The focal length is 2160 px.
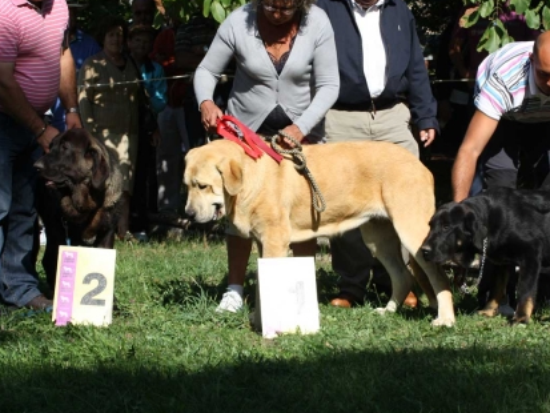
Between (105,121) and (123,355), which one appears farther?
(105,121)

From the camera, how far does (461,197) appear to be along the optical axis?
1288 centimetres

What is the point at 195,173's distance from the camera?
39.4 feet

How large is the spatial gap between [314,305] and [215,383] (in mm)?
2563

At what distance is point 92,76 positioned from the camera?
2137cm

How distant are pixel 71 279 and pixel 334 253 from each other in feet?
10.4

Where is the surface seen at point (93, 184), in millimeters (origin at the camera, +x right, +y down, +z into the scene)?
(-1110, -135, 13257)

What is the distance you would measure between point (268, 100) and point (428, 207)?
1238mm

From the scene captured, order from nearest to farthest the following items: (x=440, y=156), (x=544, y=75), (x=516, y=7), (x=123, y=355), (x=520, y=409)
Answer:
(x=520, y=409) → (x=123, y=355) → (x=544, y=75) → (x=516, y=7) → (x=440, y=156)

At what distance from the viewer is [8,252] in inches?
522

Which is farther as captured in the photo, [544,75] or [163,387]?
[544,75]

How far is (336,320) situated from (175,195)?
482 inches

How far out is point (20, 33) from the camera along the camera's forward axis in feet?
40.0

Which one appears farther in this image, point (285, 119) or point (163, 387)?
point (285, 119)

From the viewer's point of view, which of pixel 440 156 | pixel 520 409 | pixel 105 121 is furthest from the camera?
pixel 440 156

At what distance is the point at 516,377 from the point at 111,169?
184 inches

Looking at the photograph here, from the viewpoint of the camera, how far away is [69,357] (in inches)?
415

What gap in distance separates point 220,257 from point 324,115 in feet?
16.3

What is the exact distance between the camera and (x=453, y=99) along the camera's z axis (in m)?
22.7

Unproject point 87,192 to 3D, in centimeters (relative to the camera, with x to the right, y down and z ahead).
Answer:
(-115, -9, 1329)

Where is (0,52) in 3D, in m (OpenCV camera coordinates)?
(-1.53, -0.86, 12.07)

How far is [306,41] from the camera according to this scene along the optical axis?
13.1 meters

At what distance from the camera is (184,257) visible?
18.3m
